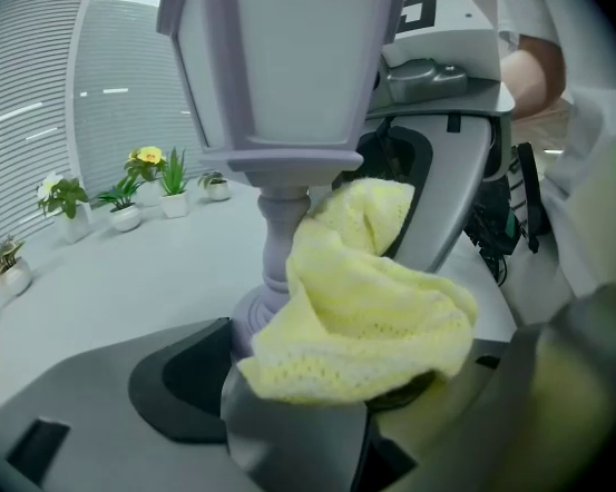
* **far object the spot at [421, 99] vs the spot at [170, 116]:** spot at [170, 116]
* **the spot at [264, 297] z-depth (inches):** 2.6
* **the spot at [273, 281] depth from viewpoint (inches):** 2.3
* **more distant: the spot at [265, 107] or the spot at [206, 269]:** spot at [206, 269]
